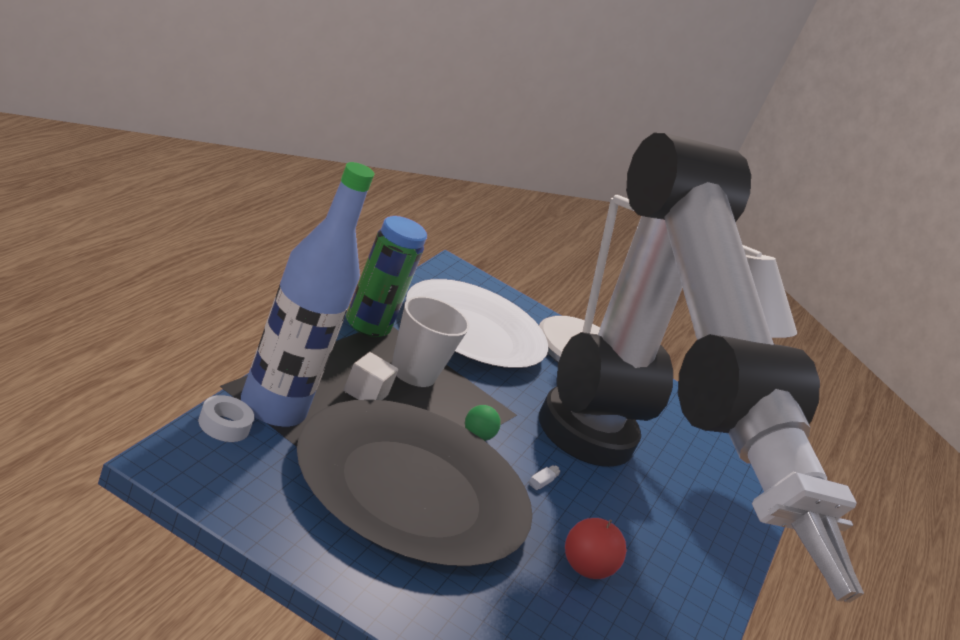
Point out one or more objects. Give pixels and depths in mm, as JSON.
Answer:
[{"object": "ball", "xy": [483, 422], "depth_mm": 1454}]

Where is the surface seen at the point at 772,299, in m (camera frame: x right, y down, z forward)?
(0.361, -0.025, 1.534)

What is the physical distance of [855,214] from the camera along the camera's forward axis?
15.531 ft

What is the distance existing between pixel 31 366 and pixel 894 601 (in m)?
2.276

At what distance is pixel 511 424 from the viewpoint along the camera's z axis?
60.61 inches

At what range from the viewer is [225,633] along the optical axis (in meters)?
2.343

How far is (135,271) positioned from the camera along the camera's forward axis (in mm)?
3299

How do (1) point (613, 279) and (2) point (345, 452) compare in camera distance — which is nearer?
(2) point (345, 452)

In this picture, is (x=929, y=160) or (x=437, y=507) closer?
(x=437, y=507)

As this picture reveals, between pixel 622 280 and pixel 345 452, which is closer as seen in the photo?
pixel 345 452

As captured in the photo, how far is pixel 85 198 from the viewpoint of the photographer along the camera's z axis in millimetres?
3525

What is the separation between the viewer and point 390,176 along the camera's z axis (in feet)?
14.692

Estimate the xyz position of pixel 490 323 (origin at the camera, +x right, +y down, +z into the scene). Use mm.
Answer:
(15, 5, 1737)

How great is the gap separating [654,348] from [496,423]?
0.214m

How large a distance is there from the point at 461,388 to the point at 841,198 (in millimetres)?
3568

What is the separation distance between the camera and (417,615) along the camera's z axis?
1184mm

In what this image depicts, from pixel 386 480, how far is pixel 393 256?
31.4 centimetres

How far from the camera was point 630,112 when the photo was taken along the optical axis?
4874 mm
